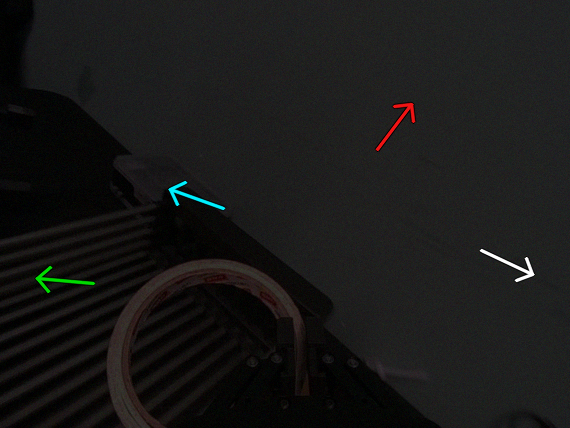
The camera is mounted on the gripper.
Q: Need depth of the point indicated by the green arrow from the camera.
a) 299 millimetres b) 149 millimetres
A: a
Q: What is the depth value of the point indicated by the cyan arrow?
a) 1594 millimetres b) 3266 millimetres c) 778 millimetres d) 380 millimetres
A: d
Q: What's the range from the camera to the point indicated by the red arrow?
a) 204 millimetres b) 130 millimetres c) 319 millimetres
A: c
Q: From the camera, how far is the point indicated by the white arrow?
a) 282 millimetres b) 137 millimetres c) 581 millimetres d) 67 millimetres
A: a
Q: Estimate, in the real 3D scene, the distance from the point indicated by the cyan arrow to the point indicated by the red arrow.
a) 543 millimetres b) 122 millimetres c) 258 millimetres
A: c
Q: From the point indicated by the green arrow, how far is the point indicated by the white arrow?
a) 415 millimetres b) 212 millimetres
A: a
